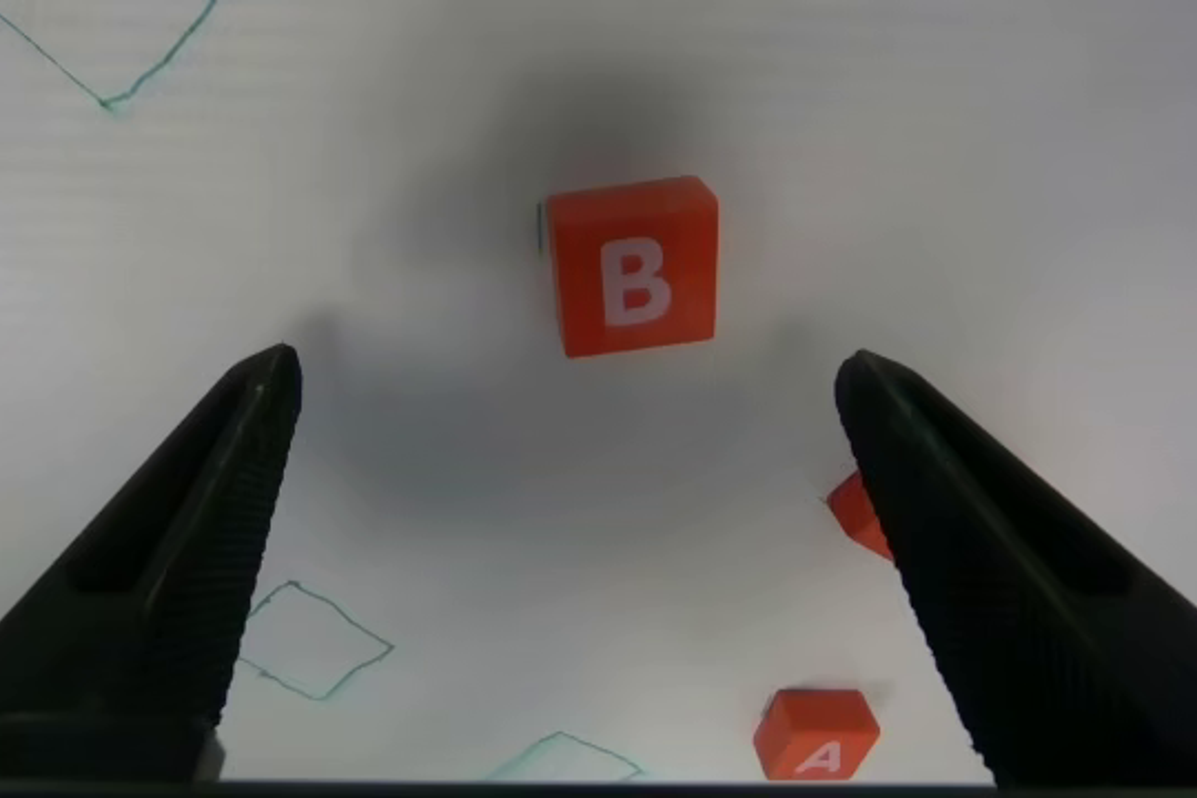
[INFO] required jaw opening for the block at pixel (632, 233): 3.0 cm
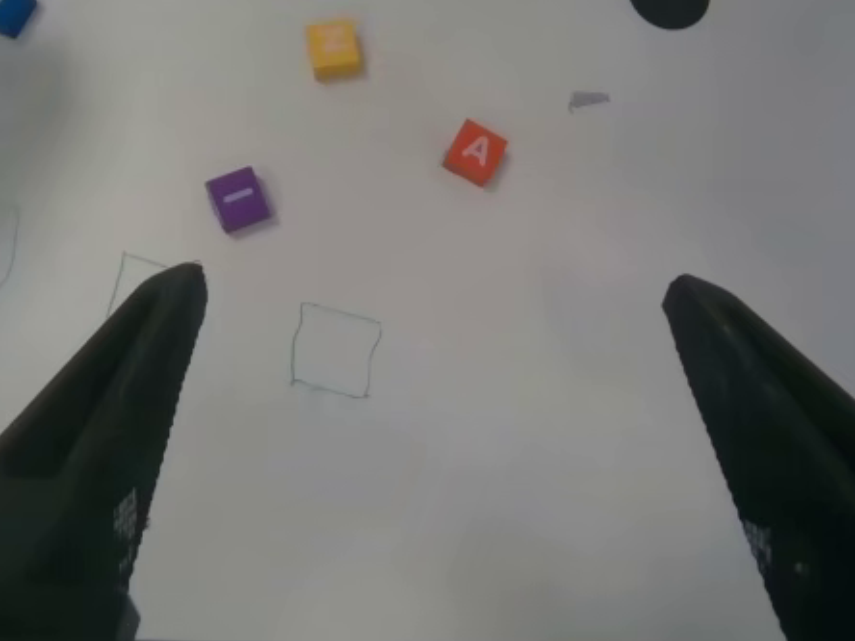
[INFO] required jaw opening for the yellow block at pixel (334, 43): 3.2 cm
